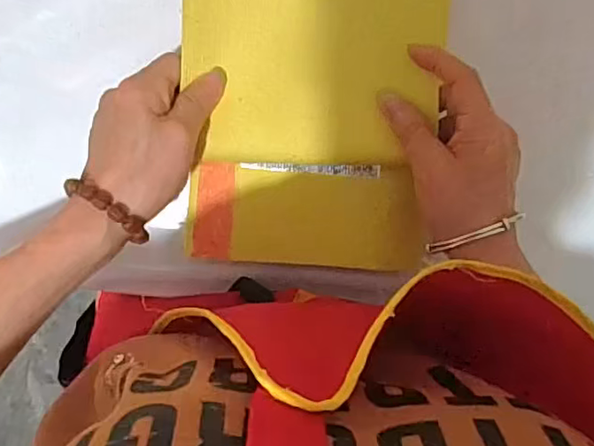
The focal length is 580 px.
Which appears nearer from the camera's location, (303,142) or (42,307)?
(42,307)

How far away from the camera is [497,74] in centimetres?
40.7

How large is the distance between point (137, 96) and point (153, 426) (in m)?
0.189

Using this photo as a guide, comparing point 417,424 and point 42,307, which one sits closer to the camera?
point 417,424

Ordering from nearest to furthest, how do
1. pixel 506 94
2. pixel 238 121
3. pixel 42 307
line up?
pixel 42 307, pixel 238 121, pixel 506 94

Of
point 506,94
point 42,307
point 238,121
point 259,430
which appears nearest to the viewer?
point 259,430

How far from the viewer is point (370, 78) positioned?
1.138 ft

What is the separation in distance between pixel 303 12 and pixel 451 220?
15.3cm

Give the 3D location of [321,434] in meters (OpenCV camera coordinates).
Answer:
(0.008, 0.063, 0.179)

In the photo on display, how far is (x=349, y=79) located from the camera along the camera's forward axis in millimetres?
348

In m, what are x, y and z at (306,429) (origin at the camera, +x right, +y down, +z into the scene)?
(0.003, 0.061, 0.177)

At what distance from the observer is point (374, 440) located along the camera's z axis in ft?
0.592

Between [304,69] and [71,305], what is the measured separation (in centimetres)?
36.7

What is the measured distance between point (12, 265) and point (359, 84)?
216 mm

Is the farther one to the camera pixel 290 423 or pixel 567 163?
pixel 567 163

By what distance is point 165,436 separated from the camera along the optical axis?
169 mm

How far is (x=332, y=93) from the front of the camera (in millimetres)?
350

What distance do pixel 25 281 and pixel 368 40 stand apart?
0.765 ft

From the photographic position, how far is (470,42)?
0.399m

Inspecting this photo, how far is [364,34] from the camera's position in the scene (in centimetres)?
34.5

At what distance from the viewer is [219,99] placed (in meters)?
0.346

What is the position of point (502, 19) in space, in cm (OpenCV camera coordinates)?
(14.5, -14.3, 39.6)

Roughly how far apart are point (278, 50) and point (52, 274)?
0.591 ft
